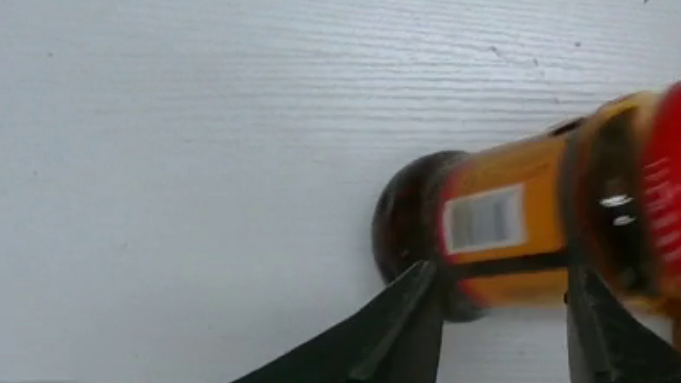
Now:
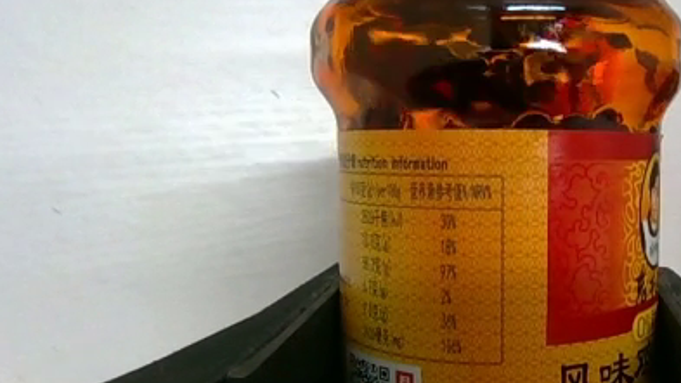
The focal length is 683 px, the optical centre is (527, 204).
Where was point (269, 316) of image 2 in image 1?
on the gripper
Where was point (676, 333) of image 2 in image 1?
on the gripper
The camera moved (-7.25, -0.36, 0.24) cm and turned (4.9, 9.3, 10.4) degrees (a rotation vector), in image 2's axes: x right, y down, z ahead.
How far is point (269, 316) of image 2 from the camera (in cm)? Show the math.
In image 1: it moves with the camera, so can't triangulate
Depth by eye ≈ 11.0 cm
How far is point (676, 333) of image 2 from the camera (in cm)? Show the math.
In image 1: it moves with the camera, so can't triangulate
Depth by eye ≈ 10.9 cm
